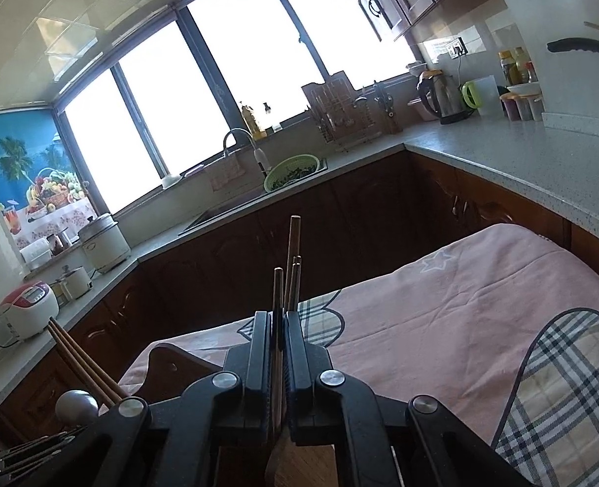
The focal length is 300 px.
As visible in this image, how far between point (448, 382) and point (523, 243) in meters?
0.240

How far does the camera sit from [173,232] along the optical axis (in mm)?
1555

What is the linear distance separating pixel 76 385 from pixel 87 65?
2133 mm

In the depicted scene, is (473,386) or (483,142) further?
(483,142)

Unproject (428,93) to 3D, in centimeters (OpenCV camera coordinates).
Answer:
(56.1, -62.9, 109.7)

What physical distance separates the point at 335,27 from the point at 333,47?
0.140 metres

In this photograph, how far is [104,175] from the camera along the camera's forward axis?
1.893m

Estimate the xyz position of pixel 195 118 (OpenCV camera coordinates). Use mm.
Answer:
(-655, -808, 1749)

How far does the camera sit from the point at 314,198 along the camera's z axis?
47.88 inches

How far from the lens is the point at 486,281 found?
324 millimetres

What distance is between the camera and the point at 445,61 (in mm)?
1268

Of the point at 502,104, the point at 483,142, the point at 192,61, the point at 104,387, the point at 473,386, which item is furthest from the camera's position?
the point at 192,61

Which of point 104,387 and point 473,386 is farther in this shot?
point 473,386

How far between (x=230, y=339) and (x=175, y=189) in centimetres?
154.7

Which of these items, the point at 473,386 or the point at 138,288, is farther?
the point at 138,288

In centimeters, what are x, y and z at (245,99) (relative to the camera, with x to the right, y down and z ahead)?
(-31.8, -87.8, 168.9)

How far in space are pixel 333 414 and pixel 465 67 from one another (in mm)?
1580

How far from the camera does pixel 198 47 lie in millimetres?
1552

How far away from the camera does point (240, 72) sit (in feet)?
5.334

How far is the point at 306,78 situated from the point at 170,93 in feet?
2.925

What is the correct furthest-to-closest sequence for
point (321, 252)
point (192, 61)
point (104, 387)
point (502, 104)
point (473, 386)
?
point (192, 61) > point (321, 252) > point (502, 104) > point (473, 386) > point (104, 387)

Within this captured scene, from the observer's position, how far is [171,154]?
1.843 meters

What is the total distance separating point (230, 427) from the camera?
0.066 meters
